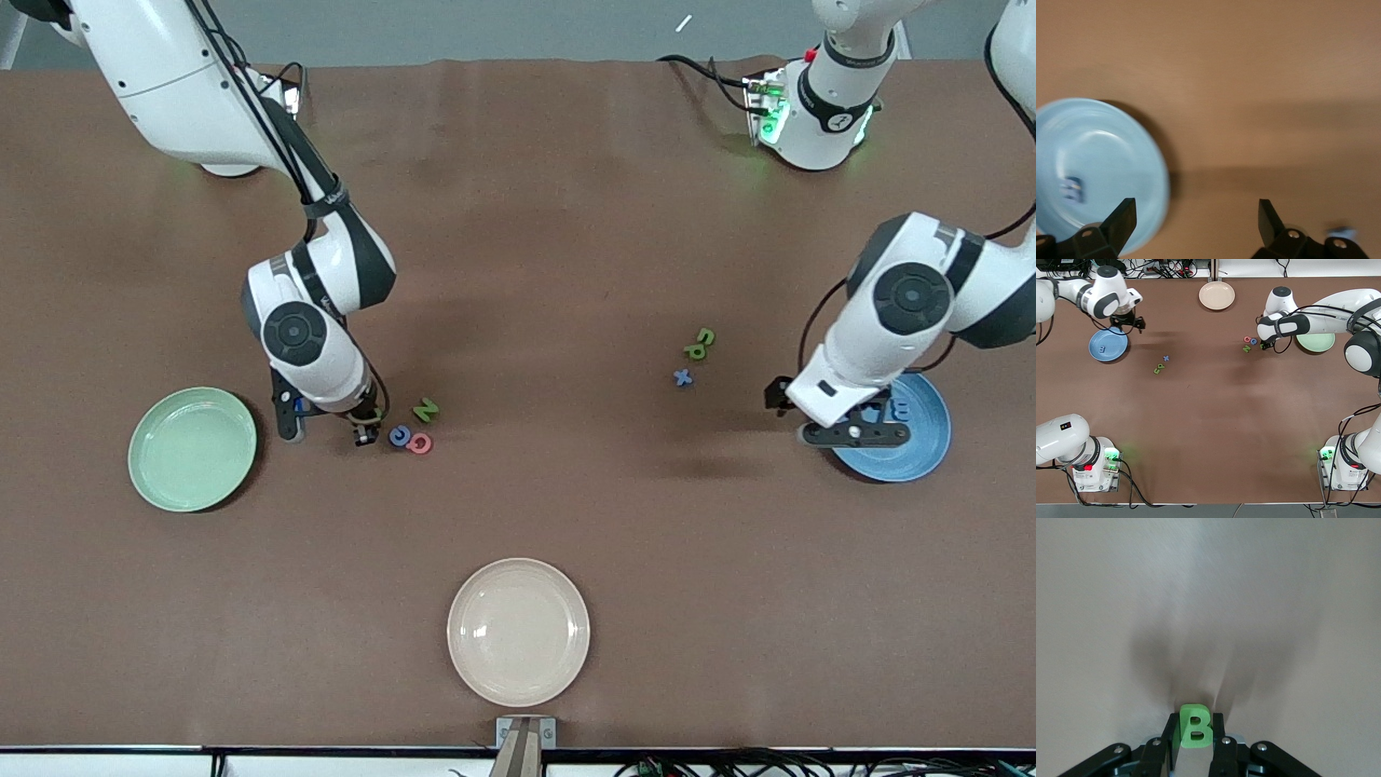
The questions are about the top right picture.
What's the depth to the spot at (1093, 184), in mm? A rough figure will do. Say it as you would aloud.
Two hundred seventy millimetres.
What's the depth of the blue plate near (1095, 172) in this frame, in mm? A rough figure will do. Say it as you would aloud.
Two hundred sixty-eight millimetres.
which is deeper the spot at (1127, 176) or the spot at (1362, 113)
The spot at (1127, 176).
Depth reading at the spot at (1086, 26), in mm? A rough figure will do. Say it as you would aloud.
Two hundred forty-seven millimetres.
Say the depth of the spot at (1088, 154). In mm, please. A rough figure will do. Say it as you would aloud.
Two hundred sixty-five millimetres.
At what distance from the camera does the spot at (1370, 135) appear, in mm? A rough figure will do. Say it as you would aloud.
Two hundred thirty millimetres.
How far do you reckon the spot at (1088, 154) is from the blue plate near (1095, 172), in mm? A rough figure will do. Say it as you would aloud.
Twenty-five millimetres.
Give the 3D distance separating the spot at (1253, 88) and the spot at (1370, 135). In mm, please. A rough figure will do. Say it as you would aloud.
One hundred thirty-nine millimetres.
